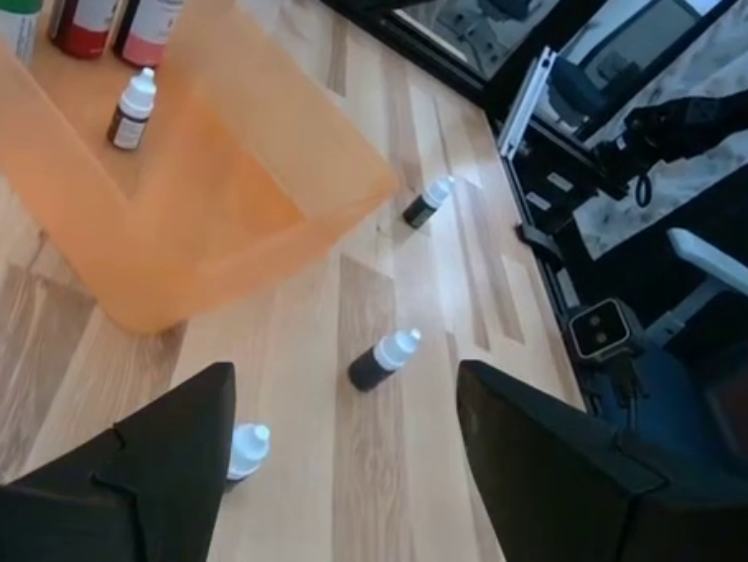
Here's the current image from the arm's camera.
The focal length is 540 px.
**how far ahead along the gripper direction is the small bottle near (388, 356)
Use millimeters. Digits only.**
163

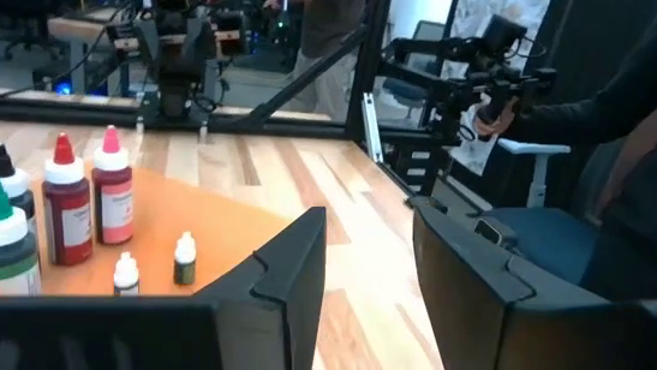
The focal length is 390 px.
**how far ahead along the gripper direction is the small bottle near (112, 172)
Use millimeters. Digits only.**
245

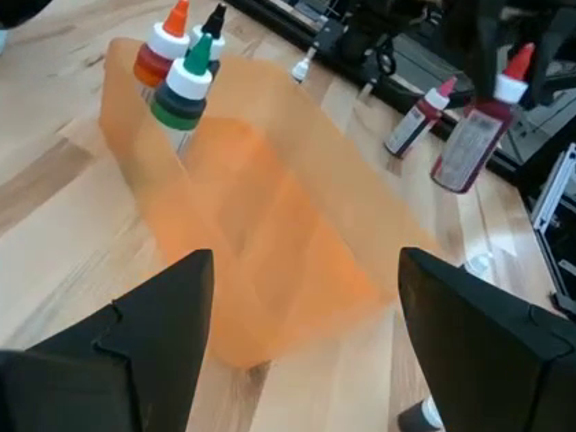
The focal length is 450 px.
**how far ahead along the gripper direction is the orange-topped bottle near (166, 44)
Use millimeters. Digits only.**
232

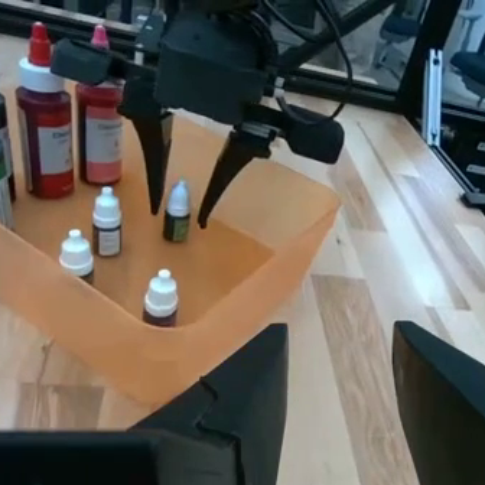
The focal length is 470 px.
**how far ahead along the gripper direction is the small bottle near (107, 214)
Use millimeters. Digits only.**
205

